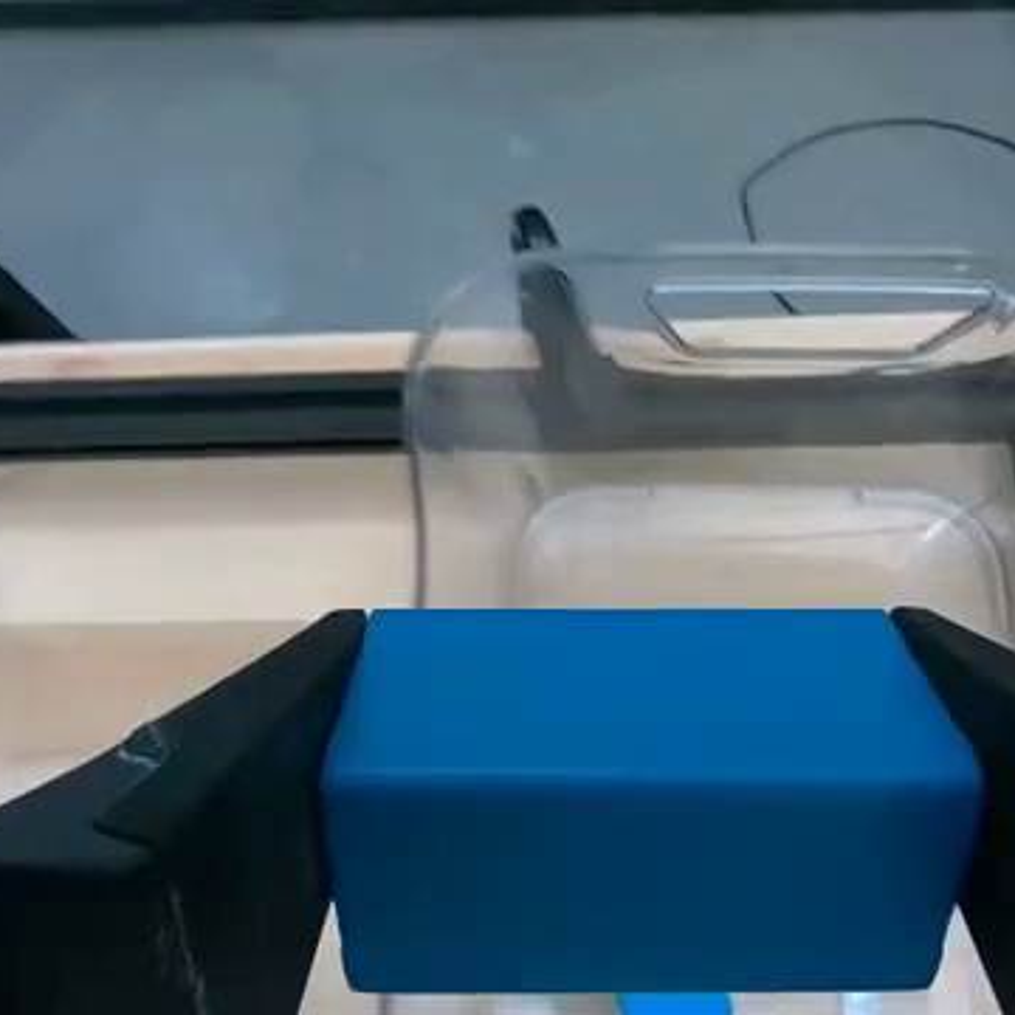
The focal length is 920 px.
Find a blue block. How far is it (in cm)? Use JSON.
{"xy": [652, 793], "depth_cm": 8.0}
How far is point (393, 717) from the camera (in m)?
0.086
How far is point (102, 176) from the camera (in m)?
1.379
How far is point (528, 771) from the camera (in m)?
0.080
